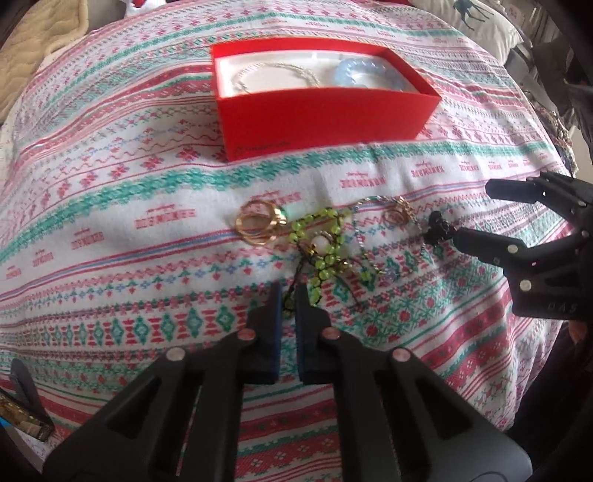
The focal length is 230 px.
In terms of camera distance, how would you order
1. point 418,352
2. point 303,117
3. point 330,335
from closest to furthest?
1. point 330,335
2. point 418,352
3. point 303,117

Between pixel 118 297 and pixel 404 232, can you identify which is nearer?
pixel 118 297

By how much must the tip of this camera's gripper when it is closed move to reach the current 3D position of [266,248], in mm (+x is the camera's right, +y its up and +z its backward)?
(-12, 26, -1)

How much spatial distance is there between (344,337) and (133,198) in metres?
0.14

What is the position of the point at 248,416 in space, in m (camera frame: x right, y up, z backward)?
(-0.020, -0.094, -0.089)

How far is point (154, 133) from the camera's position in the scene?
0.474ft

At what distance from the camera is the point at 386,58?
0.17m

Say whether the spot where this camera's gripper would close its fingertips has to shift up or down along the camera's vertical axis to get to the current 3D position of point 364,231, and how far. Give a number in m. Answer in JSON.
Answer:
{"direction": "up", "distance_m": 0.036}

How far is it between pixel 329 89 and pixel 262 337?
0.13m

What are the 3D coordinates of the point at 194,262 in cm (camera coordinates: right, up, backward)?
(-5.3, -1.6, -12.2)

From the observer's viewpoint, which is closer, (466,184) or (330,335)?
(330,335)

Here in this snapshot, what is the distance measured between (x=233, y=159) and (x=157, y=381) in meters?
0.14

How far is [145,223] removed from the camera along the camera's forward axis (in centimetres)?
12.0

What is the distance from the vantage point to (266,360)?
2.55 inches

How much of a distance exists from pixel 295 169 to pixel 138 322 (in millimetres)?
141

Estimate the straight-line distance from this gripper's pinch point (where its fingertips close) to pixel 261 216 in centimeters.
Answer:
4.9

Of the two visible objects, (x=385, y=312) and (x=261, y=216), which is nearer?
(x=385, y=312)

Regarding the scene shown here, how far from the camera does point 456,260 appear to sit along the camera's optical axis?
0.445 feet

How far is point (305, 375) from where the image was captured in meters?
0.06

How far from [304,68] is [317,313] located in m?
0.18

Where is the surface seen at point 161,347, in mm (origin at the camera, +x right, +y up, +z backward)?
(-69, -63, -101)

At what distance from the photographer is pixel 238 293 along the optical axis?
0.12 metres

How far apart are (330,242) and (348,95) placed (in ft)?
0.31

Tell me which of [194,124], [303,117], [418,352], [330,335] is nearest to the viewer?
[330,335]

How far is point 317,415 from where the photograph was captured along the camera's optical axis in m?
0.09

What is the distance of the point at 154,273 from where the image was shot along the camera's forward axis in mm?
118

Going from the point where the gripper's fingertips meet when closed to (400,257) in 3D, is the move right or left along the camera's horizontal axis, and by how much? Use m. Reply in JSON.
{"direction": "right", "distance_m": 0.073}
